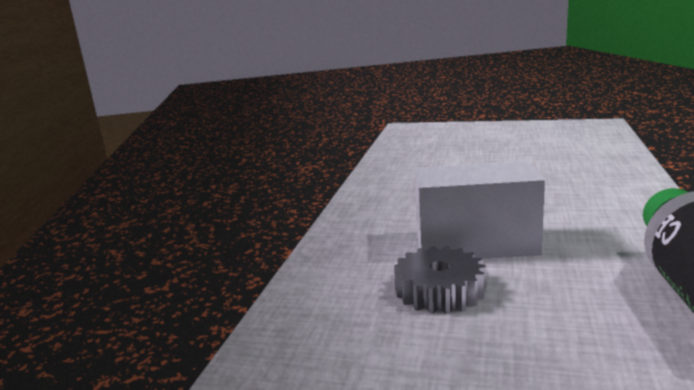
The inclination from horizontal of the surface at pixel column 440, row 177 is 0°.
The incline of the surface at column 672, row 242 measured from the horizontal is 67°.
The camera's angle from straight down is 69°.
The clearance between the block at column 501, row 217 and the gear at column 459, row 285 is 1.0 centimetres.
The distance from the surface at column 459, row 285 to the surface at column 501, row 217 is 6.8 centimetres.
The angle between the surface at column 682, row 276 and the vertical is 3°.
